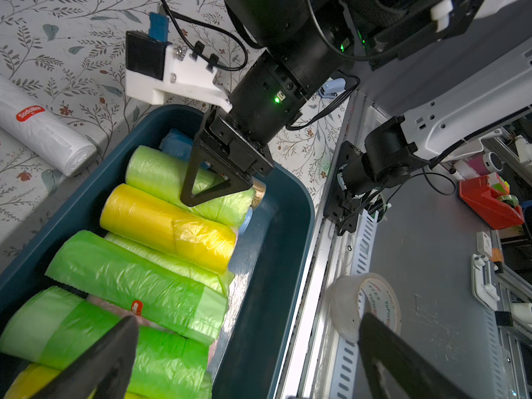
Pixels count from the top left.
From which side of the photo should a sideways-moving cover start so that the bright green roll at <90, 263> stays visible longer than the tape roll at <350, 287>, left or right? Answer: right
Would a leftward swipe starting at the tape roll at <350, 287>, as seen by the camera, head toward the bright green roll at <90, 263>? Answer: yes
